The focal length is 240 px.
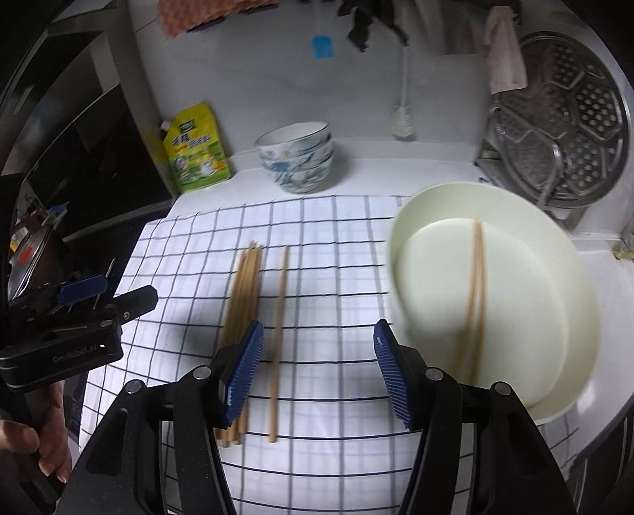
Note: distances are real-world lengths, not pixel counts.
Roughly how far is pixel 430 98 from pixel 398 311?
1.374ft

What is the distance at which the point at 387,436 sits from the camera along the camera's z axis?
180mm

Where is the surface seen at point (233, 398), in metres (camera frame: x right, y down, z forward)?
(-0.029, 0.044, 0.072)

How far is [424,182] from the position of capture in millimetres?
392

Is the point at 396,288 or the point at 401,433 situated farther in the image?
the point at 396,288

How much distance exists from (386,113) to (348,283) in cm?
33.7

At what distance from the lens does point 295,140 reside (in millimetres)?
296

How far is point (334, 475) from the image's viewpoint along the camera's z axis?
0.530 ft

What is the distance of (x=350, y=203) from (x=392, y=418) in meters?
0.28

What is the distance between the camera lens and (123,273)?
0.34 meters

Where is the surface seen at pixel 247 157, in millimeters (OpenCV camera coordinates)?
(-144, -231, 444)

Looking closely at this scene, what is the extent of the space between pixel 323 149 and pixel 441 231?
0.20 meters

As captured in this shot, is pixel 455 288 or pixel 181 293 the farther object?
pixel 181 293

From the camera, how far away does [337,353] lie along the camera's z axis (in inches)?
9.26

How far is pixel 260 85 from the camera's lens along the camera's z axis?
33.3 centimetres

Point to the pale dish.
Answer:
(555,238)

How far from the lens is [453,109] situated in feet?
1.14

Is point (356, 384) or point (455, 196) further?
point (455, 196)
